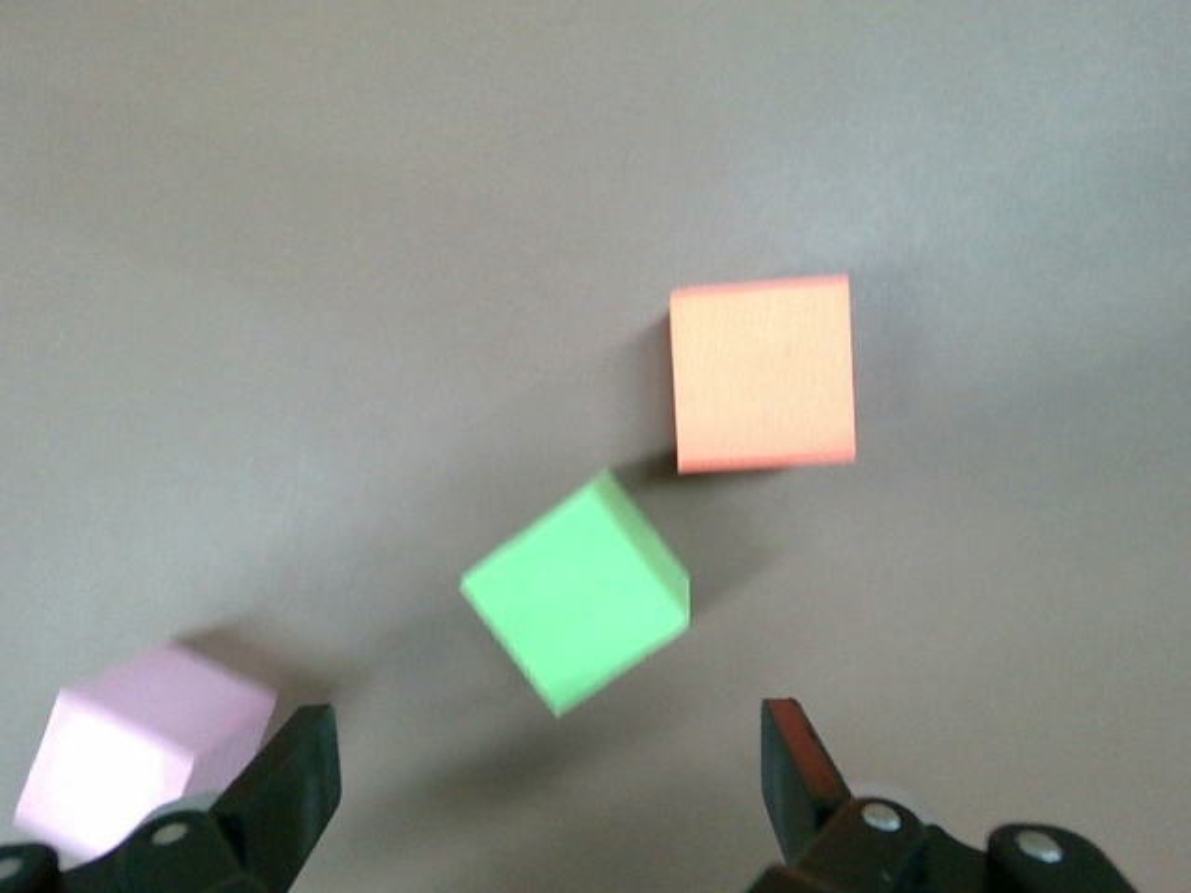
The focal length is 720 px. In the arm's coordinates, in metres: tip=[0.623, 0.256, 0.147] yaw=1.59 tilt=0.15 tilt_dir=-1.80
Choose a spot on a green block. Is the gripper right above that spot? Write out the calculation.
Green block: at (585, 594)
Spot straight below the gripper: (601, 602)
Gap right in the picture ≈ -0.005 m
Gap up in the picture ≈ 0.003 m
Picture right, in the arm's axes = (cos(yaw), sin(yaw)) = (cos(1.59), sin(1.59)) = (-0.019, 1.000)
Picture up, in the arm's axes = (-sin(yaw), cos(yaw)) = (-1.000, -0.019)
Move = gap right × picture right + gap up × picture up = -0.005 × (-0.019, 1.000) + 0.003 × (-1.000, -0.019) = (-0.003, -0.005) m
Goal = tip + move = (0.623, 0.256) + (-0.003, -0.005) = (0.620, 0.251) m
Length of the move = √((-0.003)² + (-0.005)²) = 0.006 m
Lined up (within 0.02 m)? 0.006 < 0.02, so yes
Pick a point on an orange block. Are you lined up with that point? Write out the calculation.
Orange block: at (763, 348)
Spot straight below the gripper: (601, 602)
Gap right in the picture ≈ 0.055 m
Gap up in the picture ≈ 0.086 m
Picture right, in the arm's axes = (cos(yaw), sin(yaw)) = (cos(1.59), sin(1.59)) = (-0.019, 1.000)
Picture up, in the arm's axes = (-sin(yaw), cos(yaw)) = (-1.000, -0.019)
Move = gap right × picture right + gap up × picture up = 0.055 × (-0.019, 1.000) + 0.086 × (-1.000, -0.019) = (-0.087, 0.053) m
Goal = tip + move = (0.623, 0.256) + (-0.087, 0.053) = (0.536, 0.309) m
Length of the move = √((-0.087)² + 0.053²) = 0.102 m
Lined up (within 0.02 m)? 0.102 ≥ 0.02, so no
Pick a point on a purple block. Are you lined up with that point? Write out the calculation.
Purple block: at (168, 726)
Spot straight below the gripper: (601, 602)
Gap right in the picture ≈ -0.181 m
Gap up in the picture ≈ -0.062 m
Picture right, in the arm's axes = (cos(yaw), sin(yaw)) = (cos(1.59), sin(1.59)) = (-0.019, 1.000)
Picture up, in the arm's axes = (-sin(yaw), cos(yaw)) = (-1.000, -0.019)
Move = gap right × picture right + gap up × picture up = -0.181 × (-0.019, 1.000) + (-0.062) × (-1.000, -0.019) = (0.065, -0.180) m
Goal = tip + move = (0.623, 0.256) + (0.065, -0.180) = (0.688, 0.076) m
Length of the move = √(0.065² + (-0.180)²) = 0.191 m
Lined up (within 0.02 m)? 0.191 ≥ 0.02, so no
